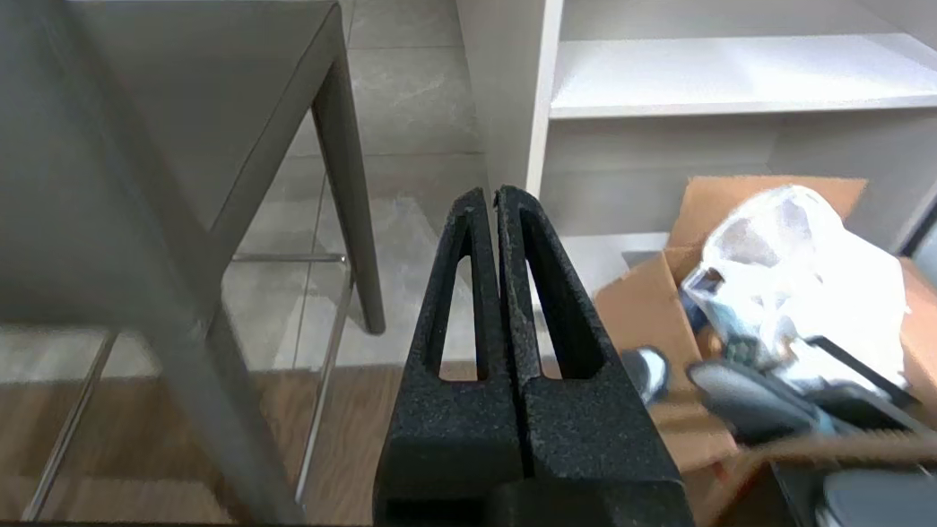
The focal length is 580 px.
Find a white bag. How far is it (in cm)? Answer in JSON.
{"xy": [794, 281], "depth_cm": 68.9}
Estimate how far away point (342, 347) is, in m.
0.927
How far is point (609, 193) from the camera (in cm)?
104.0
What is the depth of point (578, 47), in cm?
74.0
